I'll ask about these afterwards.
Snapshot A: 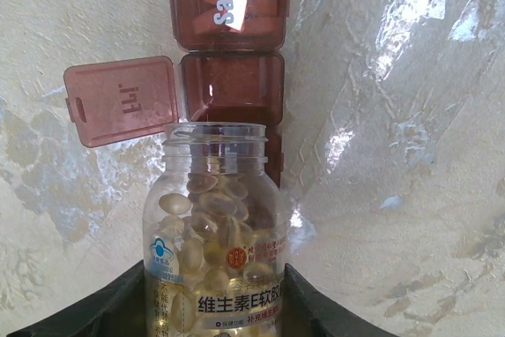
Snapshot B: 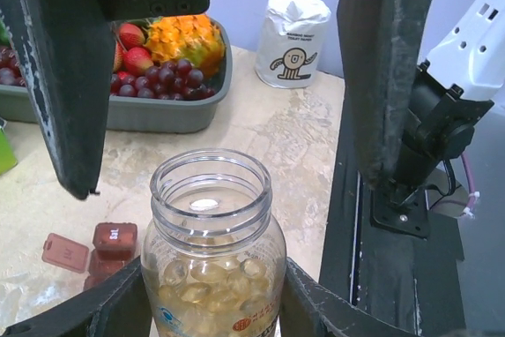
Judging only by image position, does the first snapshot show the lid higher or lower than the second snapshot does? higher
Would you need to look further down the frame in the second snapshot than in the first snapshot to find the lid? yes
